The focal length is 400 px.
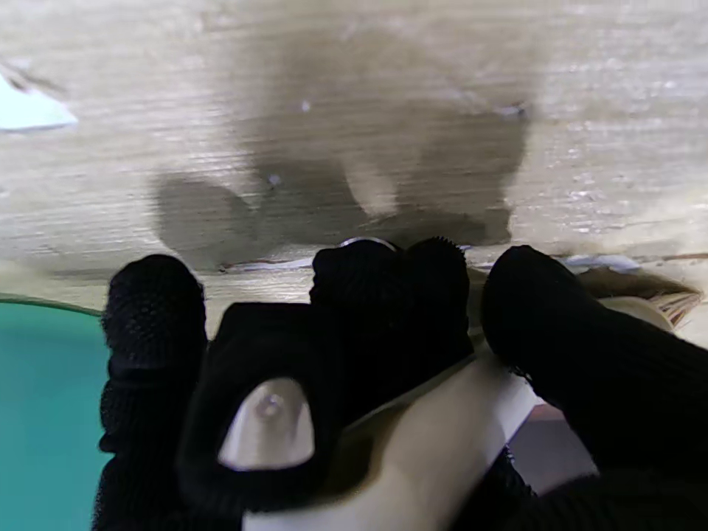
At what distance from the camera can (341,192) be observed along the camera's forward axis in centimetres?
8.3

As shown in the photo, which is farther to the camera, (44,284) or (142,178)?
(44,284)

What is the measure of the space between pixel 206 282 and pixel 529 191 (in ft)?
0.311

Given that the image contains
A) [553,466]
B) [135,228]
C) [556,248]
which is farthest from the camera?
[553,466]

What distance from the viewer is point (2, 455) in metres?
0.111

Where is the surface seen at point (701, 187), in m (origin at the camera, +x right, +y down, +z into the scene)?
(0.074, -0.017, 0.088)

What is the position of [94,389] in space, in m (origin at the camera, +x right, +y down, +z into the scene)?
(-0.088, 0.042, 0.133)

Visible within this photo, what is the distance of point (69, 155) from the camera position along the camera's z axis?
0.068 metres

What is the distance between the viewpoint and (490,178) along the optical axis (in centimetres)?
8.1

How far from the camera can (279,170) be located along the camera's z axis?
7.5cm

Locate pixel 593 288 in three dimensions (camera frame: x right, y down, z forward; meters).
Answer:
(0.084, 0.008, 0.144)

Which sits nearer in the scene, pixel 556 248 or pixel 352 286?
pixel 352 286

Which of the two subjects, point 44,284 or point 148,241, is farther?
point 44,284

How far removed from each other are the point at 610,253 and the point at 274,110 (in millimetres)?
104

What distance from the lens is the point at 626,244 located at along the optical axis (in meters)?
0.112

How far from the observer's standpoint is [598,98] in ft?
0.206

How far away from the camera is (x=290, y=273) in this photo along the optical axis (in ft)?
0.396

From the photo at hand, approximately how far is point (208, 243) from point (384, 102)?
0.060 metres

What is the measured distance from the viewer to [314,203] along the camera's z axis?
0.283 feet

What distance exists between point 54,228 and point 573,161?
0.112 metres

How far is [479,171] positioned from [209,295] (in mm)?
97

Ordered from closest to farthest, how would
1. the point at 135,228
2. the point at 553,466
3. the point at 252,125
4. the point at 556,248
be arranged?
1. the point at 252,125
2. the point at 135,228
3. the point at 556,248
4. the point at 553,466
